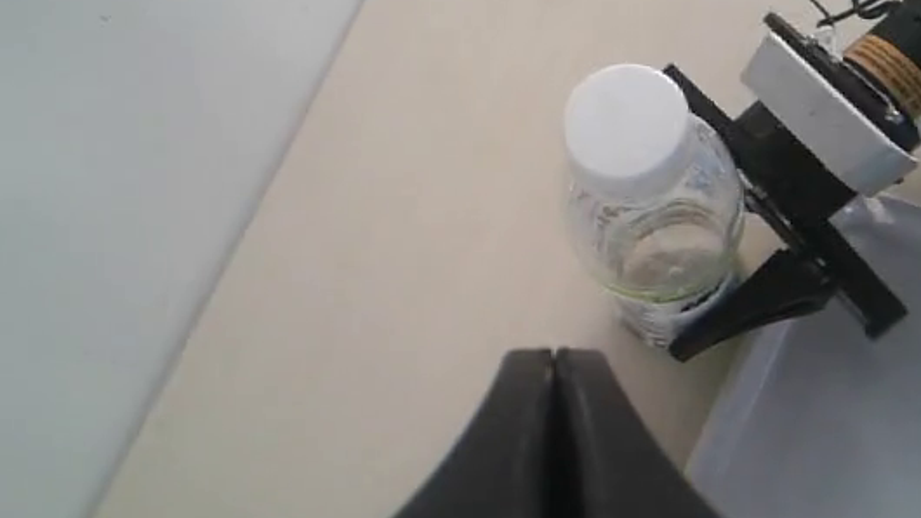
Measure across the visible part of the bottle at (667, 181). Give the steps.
Real span ~ 6.5 cm
Endpoints: (577, 248), (721, 141)
Apparent span = sqrt((721 - 577)**2 + (248 - 141)**2) = 179 px
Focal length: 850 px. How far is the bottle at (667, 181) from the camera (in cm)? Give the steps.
Depth = focal length * real span / apparent span = 850 * 6.5 / 179 = 30.9 cm
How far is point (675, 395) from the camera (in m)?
0.441
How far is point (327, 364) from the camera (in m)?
0.496
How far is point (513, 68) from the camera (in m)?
0.554
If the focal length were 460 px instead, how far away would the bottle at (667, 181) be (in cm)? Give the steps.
Depth = focal length * real span / apparent span = 460 * 6.5 / 179 = 16.7 cm
